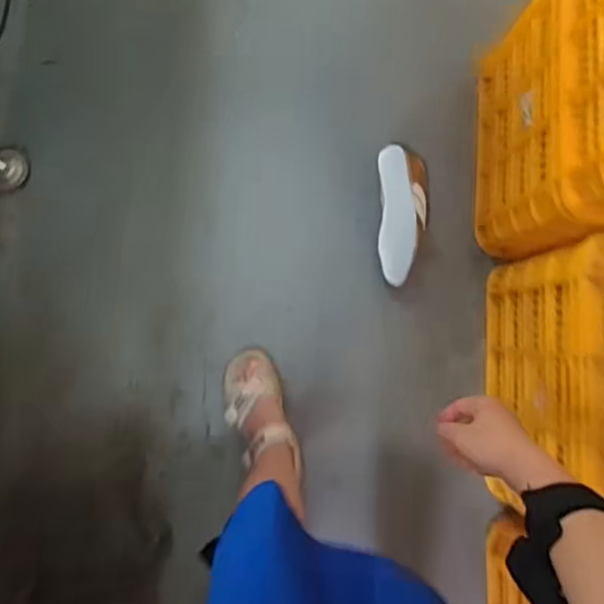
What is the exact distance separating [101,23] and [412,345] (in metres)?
0.905

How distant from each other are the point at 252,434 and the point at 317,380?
148 millimetres

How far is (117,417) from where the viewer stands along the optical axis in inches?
45.61

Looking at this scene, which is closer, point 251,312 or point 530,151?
point 530,151

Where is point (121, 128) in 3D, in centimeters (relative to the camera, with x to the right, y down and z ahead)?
(-36.6, -35.1, 117.9)

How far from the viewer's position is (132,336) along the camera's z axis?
116.9 centimetres

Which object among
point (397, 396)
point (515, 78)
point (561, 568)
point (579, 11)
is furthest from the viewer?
point (397, 396)

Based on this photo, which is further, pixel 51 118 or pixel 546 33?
pixel 51 118

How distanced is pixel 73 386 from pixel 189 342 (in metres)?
0.225

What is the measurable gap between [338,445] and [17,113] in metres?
0.889

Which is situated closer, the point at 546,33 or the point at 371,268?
the point at 546,33

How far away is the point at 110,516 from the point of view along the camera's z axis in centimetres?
115.0

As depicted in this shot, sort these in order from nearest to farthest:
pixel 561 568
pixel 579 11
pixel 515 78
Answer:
pixel 561 568
pixel 579 11
pixel 515 78

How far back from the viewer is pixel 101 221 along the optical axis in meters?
1.172

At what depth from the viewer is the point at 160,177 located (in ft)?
3.870

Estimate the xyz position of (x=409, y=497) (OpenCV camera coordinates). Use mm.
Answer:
(178, 315, 1085)

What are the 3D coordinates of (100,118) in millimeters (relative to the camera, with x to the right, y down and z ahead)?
(-410, -373, 1180)

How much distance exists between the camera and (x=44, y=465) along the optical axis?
1.139 metres

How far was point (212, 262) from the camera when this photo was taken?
1.165 metres

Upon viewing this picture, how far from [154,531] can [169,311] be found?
377mm

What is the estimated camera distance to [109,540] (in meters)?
1.144

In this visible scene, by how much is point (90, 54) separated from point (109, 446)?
0.772 m

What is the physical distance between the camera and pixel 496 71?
3.682ft
